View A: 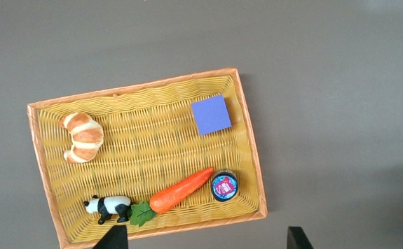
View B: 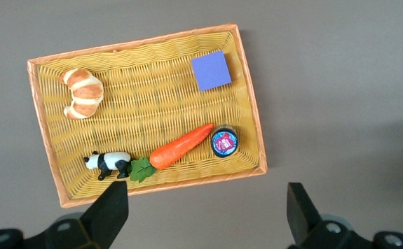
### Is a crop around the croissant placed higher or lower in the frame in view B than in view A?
Higher.

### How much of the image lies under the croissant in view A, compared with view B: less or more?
Less.

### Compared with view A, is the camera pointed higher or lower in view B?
Lower.

